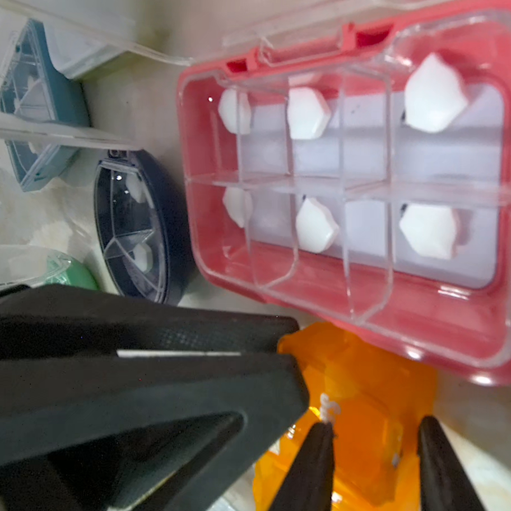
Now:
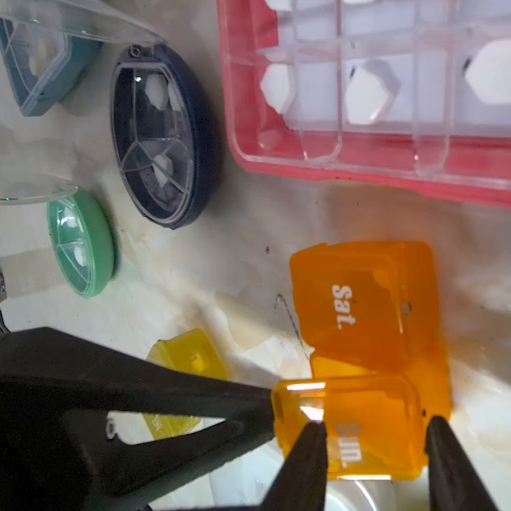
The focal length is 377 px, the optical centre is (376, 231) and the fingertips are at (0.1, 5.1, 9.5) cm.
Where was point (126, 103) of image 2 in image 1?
[105, 199]
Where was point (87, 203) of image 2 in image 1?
[80, 274]
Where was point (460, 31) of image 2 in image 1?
[394, 181]
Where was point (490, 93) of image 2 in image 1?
[422, 245]
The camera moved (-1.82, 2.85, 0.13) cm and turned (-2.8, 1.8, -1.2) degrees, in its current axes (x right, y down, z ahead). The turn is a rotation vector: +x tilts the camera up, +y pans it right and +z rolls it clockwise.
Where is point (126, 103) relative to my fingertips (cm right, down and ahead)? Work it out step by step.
In image 1: (105, 199)
Lens distortion: small, but non-square pixels can throw off triangulation
Estimated depth ≈ 17.7 cm
Right of the camera ≈ -11.8 cm
Down from the camera ≈ -5.6 cm
Offset = (right, down, depth) - fingertips = (-11.8, -5.6, 17.7) - (0.1, 5.1, 9.5) = (-11.9, -10.7, 8.2) cm
Between the fingers? no
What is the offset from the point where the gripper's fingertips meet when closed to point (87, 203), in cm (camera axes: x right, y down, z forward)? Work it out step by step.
In image 1: (80, 274)
Lens distortion: small, but non-square pixels can throw off triangulation
Estimated depth ≈ 24.0 cm
Right of the camera = (x - centre x) · depth / focal length = (87 - 376) · 24.0 / 377 = -18.4 cm
Down from the camera = (y - centre y) · depth / focal length = (203 - 231) · 24.0 / 377 = -1.8 cm
Offset = (right, down, depth) - fingertips = (-18.4, -1.8, 24.0) - (0.1, 5.1, 9.5) = (-18.5, -6.9, 14.5) cm
Between the fingers? no
